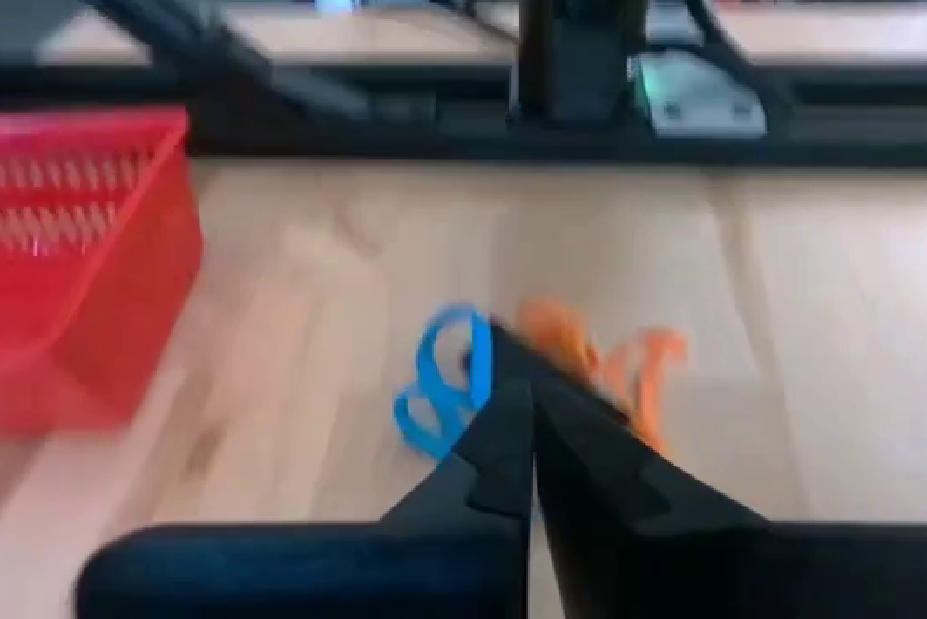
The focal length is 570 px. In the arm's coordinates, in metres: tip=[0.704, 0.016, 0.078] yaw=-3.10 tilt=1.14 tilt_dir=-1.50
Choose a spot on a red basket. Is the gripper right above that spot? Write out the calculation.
Red basket: at (61, 238)
Going straight down, the gripper lands at: (533, 543)
Gap right in the image ≈ -0.192 m
Gap up in the image ≈ 0.123 m
Image right, in the arm's axes = (cos(yaw), sin(yaw)) = (cos(-3.10), sin(-3.10)) = (-0.999, -0.042)
Image up, in the arm's axes = (-sin(yaw), cos(yaw)) = (0.042, -0.999)
Move = gap right · image right + gap up · image up = -0.192 · (-0.999, -0.042) + 0.123 · (0.042, -0.999) = (0.197, -0.115) m
Goal = tip + move = (0.704, 0.016) + (0.197, -0.115) = (0.901, -0.099) m
Length of the move = √(0.197² + (-0.115)²) = 0.228 m
Lined up (within 0.02 m)? 0.228 ≥ 0.02, so no
